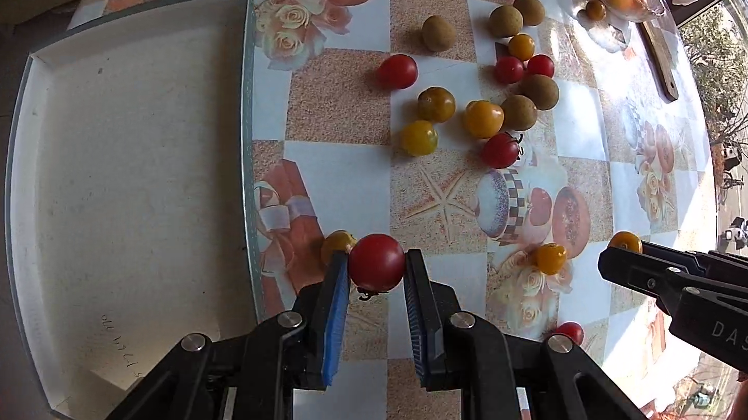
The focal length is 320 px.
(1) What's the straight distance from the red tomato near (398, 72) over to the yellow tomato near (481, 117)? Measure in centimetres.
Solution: Best guess: 5.7 centimetres.
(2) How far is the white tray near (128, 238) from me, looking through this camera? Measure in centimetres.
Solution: It's roughly 15.3 centimetres from the lens.
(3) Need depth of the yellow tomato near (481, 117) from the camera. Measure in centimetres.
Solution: Looks like 18.4 centimetres.
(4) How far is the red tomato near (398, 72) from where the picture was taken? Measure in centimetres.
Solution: 18.5 centimetres or so.
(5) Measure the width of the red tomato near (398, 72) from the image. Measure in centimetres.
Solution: Something like 2.5 centimetres.
